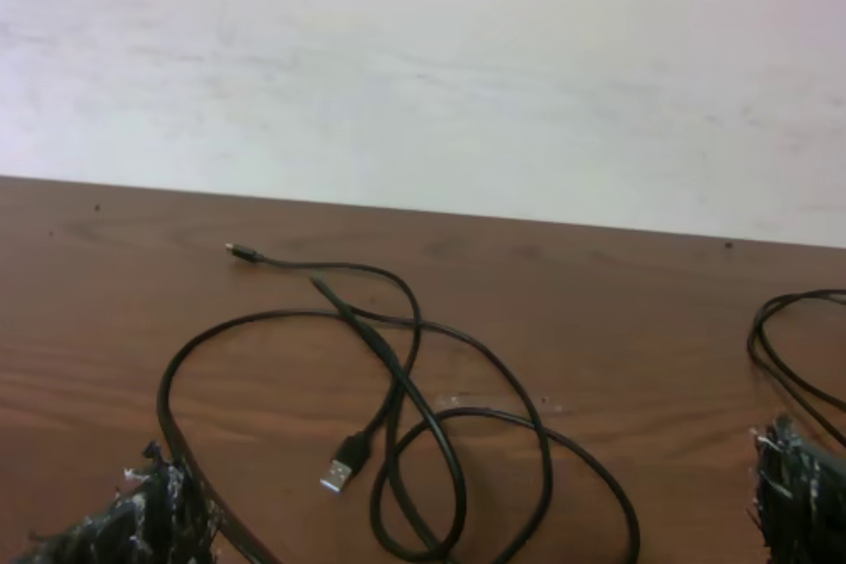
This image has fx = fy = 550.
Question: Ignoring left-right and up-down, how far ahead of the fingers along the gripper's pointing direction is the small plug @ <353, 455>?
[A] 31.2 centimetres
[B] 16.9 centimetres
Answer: [B]

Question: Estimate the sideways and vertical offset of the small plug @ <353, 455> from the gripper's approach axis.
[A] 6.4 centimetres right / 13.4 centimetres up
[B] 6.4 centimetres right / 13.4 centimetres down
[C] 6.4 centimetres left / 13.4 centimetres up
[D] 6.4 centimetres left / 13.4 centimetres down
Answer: [D]

